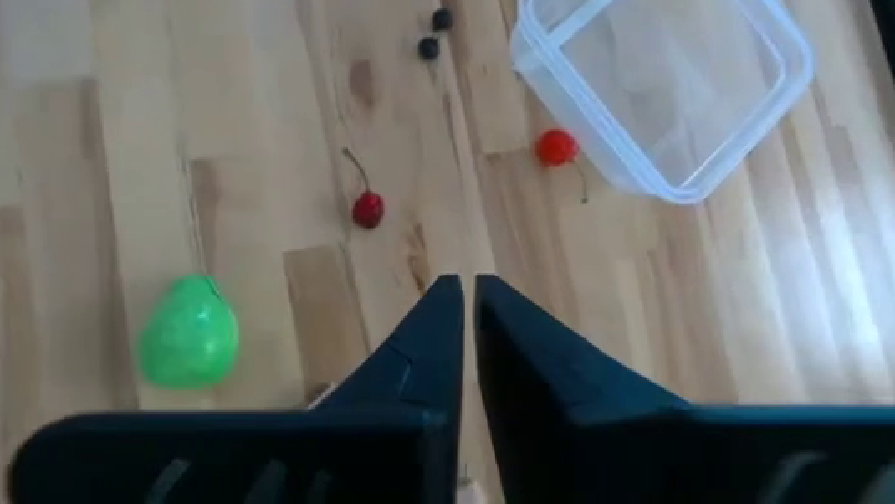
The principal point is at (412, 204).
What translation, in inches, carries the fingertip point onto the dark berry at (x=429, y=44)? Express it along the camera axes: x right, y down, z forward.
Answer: (-0.1, -5.0, 10.2)
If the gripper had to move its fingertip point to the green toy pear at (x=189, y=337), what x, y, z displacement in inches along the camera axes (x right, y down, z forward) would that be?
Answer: (-4.8, 1.8, 6.1)
